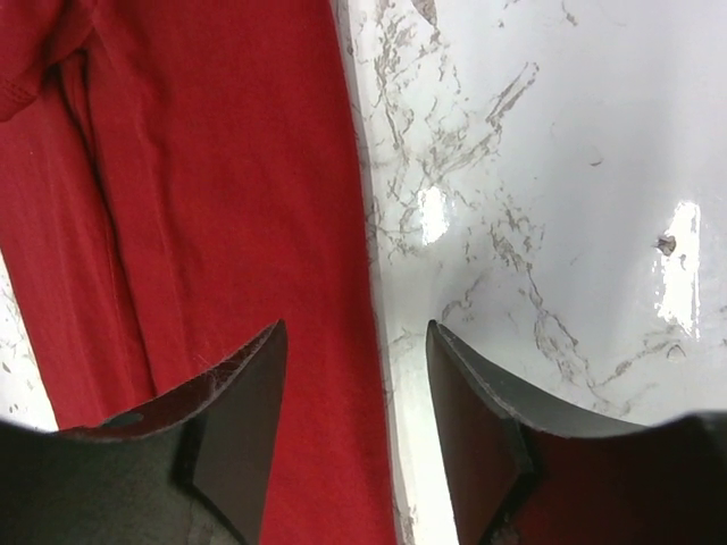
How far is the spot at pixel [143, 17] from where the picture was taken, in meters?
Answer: Approx. 0.168 meters.
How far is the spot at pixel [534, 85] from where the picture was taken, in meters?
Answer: Approx. 0.119 meters.
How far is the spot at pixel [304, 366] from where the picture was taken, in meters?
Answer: Approx. 0.180 meters.
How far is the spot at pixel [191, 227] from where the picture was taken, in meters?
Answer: Approx. 0.187 meters.
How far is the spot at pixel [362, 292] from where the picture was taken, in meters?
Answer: Approx. 0.159 meters.
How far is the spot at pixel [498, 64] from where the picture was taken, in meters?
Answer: Approx. 0.122 meters.
